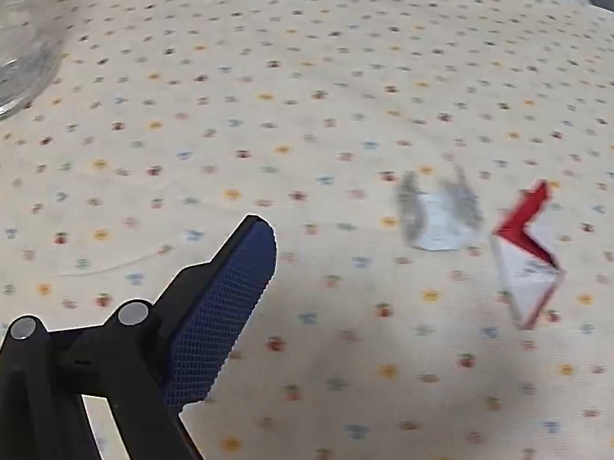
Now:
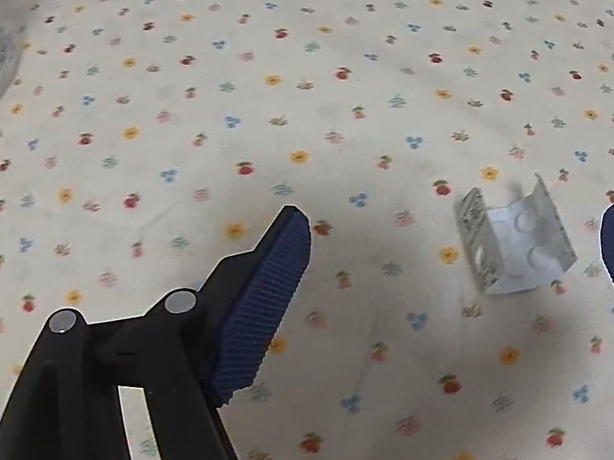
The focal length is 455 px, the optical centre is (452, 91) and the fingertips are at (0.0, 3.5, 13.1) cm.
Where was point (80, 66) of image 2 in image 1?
[111, 75]
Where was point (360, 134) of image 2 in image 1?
[328, 138]
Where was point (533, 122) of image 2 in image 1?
[464, 137]
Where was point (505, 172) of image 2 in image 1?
[438, 171]
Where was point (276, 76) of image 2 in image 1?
[267, 94]
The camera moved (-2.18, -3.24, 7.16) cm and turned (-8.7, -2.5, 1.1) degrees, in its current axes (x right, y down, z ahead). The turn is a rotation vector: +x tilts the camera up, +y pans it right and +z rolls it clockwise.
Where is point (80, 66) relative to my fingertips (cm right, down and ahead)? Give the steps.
Match in image 1: (111, 75)
Lens distortion: too large to triangulate
Estimated depth ≈ 19.4 cm
Right of the camera ≈ -21.2 cm
Down from the camera ≈ -1.4 cm
Offset = (right, down, depth) - fingertips = (-21.2, -1.4, 19.4) - (0.0, 3.5, 13.1) = (-21.2, -4.9, 6.3) cm
Would the fingertips close on that exact spot? no
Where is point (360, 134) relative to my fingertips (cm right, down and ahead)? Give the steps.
Match in image 1: (328, 138)
Lens distortion: small
Corrected for the turn = (328, 138) rotated by (8.7, 2.5, -1.1) degrees = (350, 71)
Shift in y = 71 - 134 = -63 px
Pixels from centre = 71 - 91 = -20 px
Depth = (focal length * move down - pixels from centre * move ahead) / shift = (455 * (-3.24) - (-20) * 7.16) / (-63) = (-1474.2 - (-143.2)) / (-63) = -1331 / (-63) = 21.1 cm
Right of the camera = (x - centre x) * depth / focal length = (360 - 452) * 21.1 / 455 = -4.3 cm
Down from the camera = (y - centre y) * depth / focal length = (134 - 91) * 21.1 / 455 = 2.0 cm
Offset = (right, down, depth) - fingertips = (-4.3, 2.0, 21.1) - (0.0, 3.5, 13.1) = (-4.3, -1.5, 8.0) cm
Would the fingertips close on that exact spot? no
